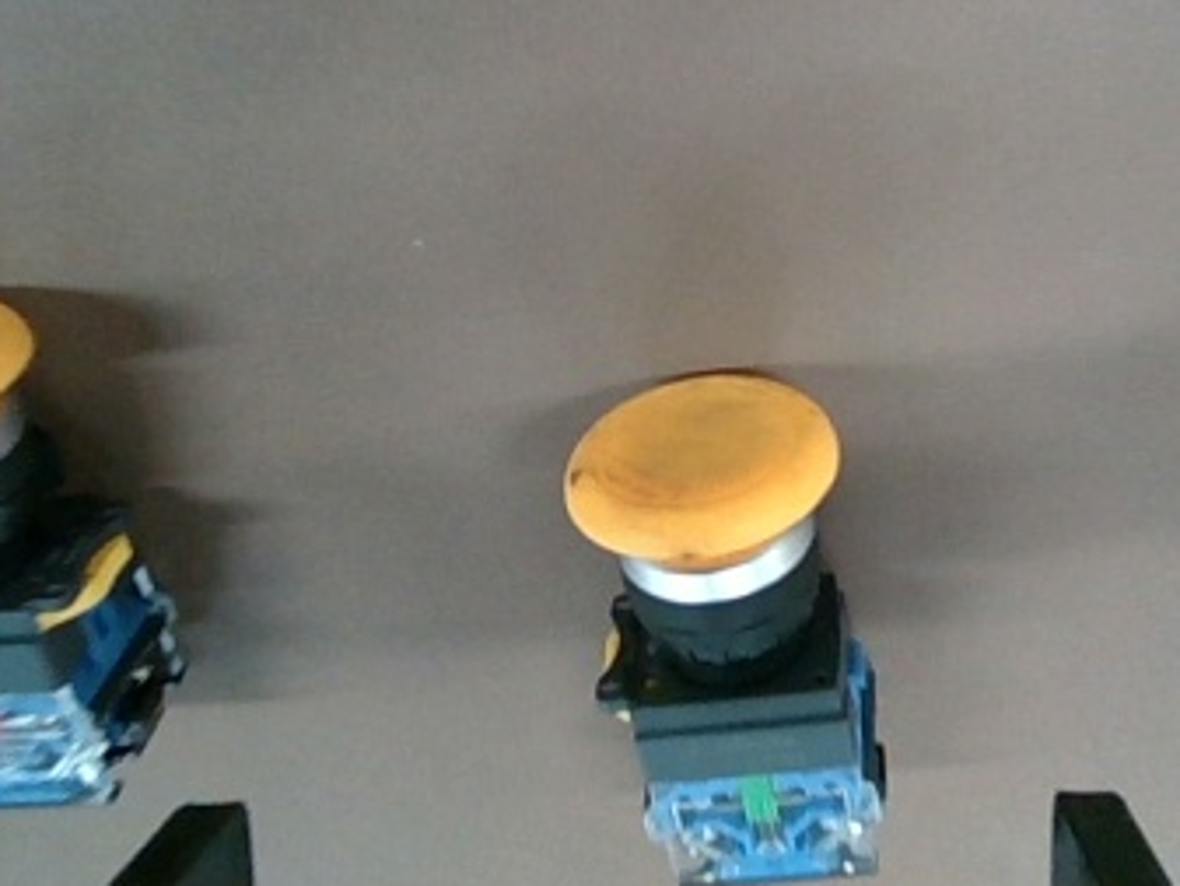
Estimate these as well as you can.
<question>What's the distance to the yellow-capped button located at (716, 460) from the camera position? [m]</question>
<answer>Roughly 0.185 m.</answer>
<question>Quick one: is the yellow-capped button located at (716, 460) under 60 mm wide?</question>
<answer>yes</answer>
